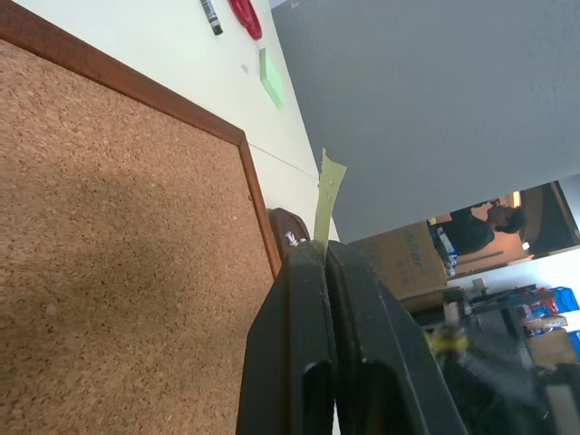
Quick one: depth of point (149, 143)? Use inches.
7.8 in.
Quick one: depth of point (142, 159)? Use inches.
7.4 in.
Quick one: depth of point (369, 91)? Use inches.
27.6 in.
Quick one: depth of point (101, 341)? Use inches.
5.2 in.
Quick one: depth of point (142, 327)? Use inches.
6.0 in.
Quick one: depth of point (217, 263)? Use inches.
8.9 in.
